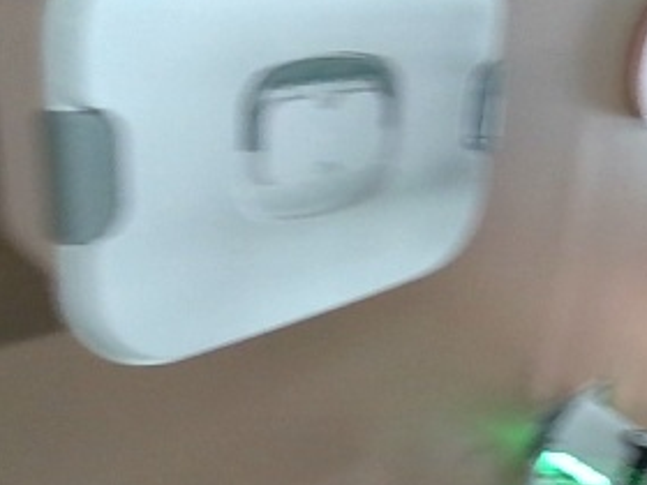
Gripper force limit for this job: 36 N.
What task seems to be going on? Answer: The gripper seems to be moving near a white plastic lid or container with grey clips, perhaps to handle it.
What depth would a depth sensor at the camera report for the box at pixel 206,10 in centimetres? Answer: Close to 45.8 cm.
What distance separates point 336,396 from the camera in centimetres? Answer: Point 336,396 sits about 86.8 cm away.
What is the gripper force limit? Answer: 36 N
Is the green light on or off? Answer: On, glowing green
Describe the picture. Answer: A blurry view of a white, rounded plastic lid or container with grey side clips over a brownish surface, with a green-lit device at the bottom right.
